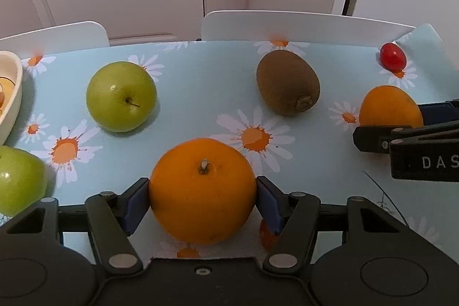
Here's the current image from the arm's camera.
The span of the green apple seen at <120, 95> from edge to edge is 5.2 cm.
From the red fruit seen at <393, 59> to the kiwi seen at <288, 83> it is 15.4 cm.
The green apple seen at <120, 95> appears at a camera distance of 18.2 cm.
